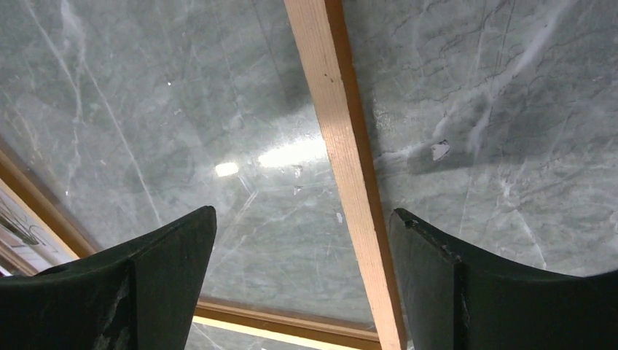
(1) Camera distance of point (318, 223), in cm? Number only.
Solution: 20.6
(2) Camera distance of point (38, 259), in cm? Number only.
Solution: 42.3
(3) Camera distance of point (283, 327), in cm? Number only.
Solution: 30.4
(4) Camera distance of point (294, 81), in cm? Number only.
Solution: 15.1
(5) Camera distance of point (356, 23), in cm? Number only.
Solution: 12.7
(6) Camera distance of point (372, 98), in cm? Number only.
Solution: 14.4
